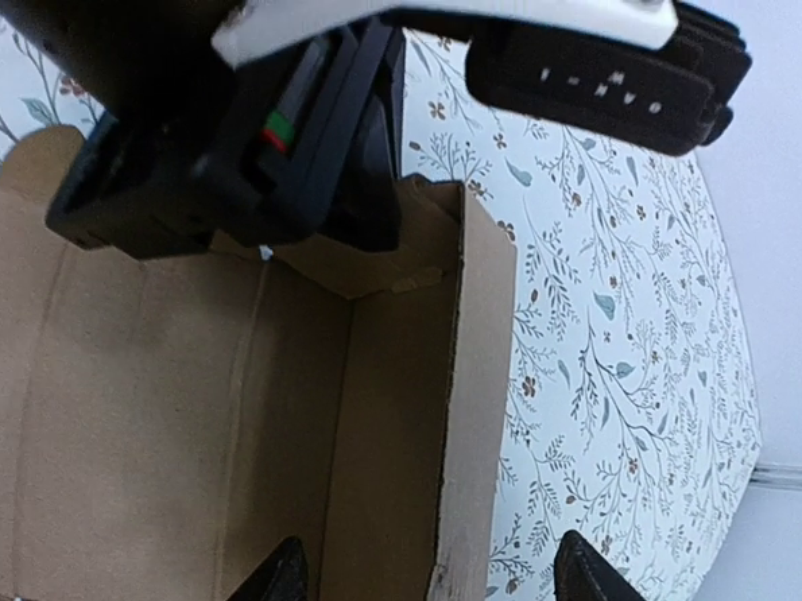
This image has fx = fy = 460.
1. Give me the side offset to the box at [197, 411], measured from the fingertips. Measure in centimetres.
left by 9.5 cm
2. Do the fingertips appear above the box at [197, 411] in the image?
no
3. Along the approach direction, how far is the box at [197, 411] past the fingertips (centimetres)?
7.9 cm
